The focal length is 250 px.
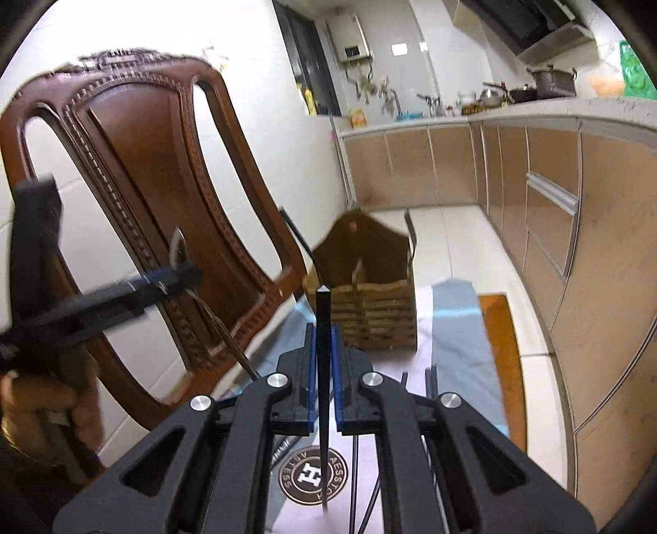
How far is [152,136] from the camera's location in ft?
0.870

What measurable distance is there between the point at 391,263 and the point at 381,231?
0.152ft

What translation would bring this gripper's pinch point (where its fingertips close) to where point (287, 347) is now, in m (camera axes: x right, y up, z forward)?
(-0.068, -0.106, 0.298)

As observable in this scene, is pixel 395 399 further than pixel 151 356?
No

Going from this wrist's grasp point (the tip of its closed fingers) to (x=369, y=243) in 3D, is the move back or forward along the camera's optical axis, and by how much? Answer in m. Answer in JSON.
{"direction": "forward", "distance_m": 0.212}

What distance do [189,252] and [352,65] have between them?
9.005ft

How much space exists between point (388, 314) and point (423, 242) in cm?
138.7

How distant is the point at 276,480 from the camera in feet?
0.696

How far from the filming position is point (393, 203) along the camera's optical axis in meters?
2.236

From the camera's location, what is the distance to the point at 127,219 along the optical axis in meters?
0.231

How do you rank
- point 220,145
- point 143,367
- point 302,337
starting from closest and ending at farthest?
point 302,337 < point 143,367 < point 220,145

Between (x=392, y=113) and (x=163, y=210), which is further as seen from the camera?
(x=392, y=113)

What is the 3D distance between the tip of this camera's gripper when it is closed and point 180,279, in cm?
11.3

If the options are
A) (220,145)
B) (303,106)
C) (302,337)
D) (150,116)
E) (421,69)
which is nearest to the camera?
(150,116)

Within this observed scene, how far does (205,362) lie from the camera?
0.291 metres

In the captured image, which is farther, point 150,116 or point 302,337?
point 302,337

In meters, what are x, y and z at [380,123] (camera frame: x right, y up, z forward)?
(0.574, 1.495, 2.299)

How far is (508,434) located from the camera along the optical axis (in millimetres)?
171

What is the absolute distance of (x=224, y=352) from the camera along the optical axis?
1.053ft

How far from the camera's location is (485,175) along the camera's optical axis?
1.443 metres

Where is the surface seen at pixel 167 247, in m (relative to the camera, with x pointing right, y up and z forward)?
(-0.203, 0.024, 0.279)

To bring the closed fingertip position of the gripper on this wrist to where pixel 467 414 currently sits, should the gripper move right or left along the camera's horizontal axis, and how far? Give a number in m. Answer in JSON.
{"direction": "right", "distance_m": 0.044}

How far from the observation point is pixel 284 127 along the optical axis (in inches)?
48.59

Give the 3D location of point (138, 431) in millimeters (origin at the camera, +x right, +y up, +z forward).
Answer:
(-549, -485, 465)

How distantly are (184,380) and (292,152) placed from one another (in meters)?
1.306

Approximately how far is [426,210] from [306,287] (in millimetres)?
2026

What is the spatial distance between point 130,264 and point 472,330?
807mm
